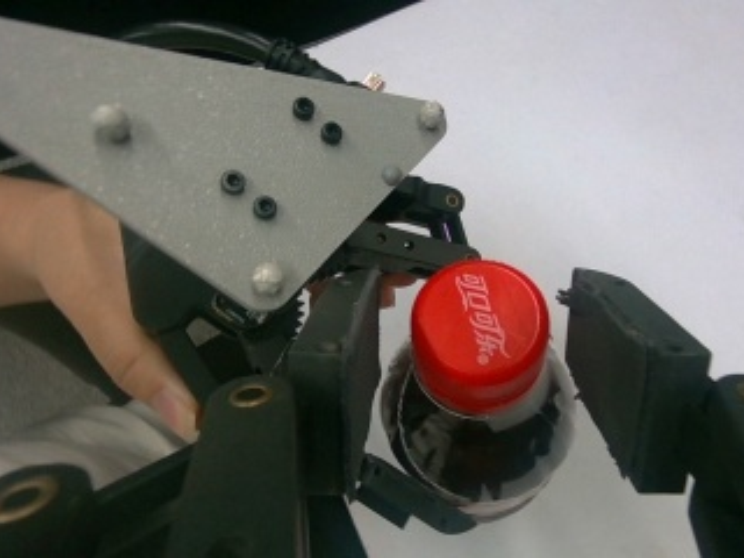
Guess how far the red cap at pixel column 480, row 308 is from the lens. Answer in centimetres. Reply in plain English. It's about 11.2 cm away.
What gripper opening do I need for the red cap at pixel column 480, row 308 (centimetres)? Reply in plain English. Best guess: 2.9 cm.
Estimate the distance from the camera to the bottle at pixel column 480, row 389. Answer in centimetres. Reply in plain English. Approximately 11.1 cm.
